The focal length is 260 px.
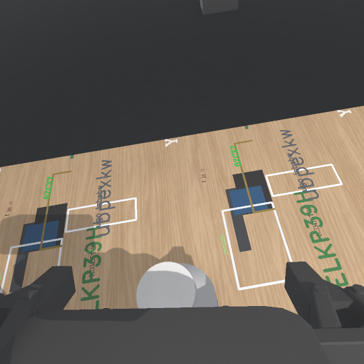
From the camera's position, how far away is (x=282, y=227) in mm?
283

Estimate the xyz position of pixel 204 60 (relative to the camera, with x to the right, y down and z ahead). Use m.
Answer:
(0.139, -0.726, 1.554)

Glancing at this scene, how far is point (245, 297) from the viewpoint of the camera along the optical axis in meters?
0.254

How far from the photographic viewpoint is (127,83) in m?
1.536

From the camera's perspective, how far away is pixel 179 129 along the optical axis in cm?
130.3

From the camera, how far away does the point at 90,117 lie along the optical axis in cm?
143.0

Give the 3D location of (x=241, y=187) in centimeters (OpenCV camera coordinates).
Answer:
(7.4, 0.7, 31.7)

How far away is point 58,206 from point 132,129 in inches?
41.29

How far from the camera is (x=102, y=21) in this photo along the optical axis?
6.333 feet

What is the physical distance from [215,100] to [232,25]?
28.28 inches

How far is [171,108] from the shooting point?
1.383m

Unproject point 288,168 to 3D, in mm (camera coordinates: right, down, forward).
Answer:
(136, -18, 321)

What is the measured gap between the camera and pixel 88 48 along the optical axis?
177.2cm

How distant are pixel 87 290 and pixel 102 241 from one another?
5.4cm

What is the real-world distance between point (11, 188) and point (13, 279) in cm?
12.5

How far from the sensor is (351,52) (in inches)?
56.13
